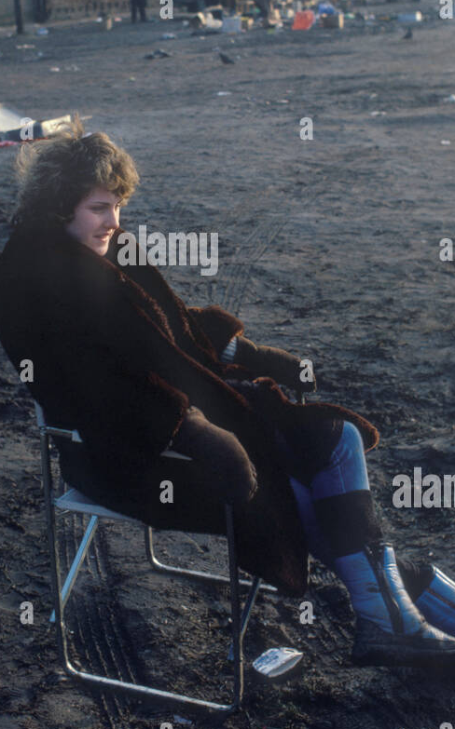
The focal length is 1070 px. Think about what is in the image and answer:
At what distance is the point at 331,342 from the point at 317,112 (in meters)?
8.05

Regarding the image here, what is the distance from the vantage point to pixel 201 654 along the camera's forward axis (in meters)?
3.29

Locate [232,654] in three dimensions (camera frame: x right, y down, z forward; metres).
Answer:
(0.01, 0.81, 3.05)

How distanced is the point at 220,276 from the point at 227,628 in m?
3.61

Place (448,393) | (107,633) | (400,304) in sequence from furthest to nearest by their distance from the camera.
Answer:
1. (400,304)
2. (448,393)
3. (107,633)

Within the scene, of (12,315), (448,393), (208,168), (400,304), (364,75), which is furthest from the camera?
(364,75)

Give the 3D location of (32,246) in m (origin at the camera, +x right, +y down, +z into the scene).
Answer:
(-0.53, -0.32, 2.84)

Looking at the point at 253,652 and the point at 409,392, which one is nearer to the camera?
the point at 253,652

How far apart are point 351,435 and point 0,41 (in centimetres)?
2747

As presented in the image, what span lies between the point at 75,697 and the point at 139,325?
1.09m

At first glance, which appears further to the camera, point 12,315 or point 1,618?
point 1,618

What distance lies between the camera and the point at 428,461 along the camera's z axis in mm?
4383

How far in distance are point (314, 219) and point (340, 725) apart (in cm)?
553

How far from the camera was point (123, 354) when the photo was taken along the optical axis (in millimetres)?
2794

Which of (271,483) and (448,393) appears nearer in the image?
(271,483)

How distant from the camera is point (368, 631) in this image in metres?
3.05

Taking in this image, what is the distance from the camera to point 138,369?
2.76 meters

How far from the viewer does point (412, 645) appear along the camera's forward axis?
3.02 metres

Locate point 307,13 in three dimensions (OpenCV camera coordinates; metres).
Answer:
(2.04, -8.96, 26.86)

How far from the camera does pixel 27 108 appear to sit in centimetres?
1408

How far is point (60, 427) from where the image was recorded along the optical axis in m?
2.92

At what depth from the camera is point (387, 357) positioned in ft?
17.6

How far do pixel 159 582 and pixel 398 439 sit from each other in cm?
139
